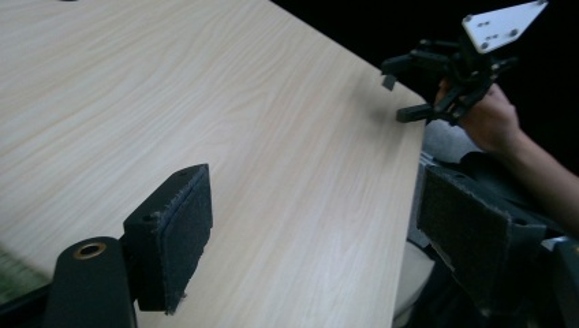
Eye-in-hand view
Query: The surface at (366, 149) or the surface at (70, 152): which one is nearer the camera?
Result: The surface at (70, 152) is closer.
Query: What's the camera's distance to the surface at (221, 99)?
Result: About 362 mm.
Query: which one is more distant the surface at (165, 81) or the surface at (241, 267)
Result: My answer is the surface at (165, 81).
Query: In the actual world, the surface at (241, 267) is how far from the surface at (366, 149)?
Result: roughly 238 mm
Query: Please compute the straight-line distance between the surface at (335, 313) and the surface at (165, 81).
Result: About 308 mm.
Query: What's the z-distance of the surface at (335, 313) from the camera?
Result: Looks like 265 mm.
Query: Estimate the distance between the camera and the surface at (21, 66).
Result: I'd estimate 288 mm.
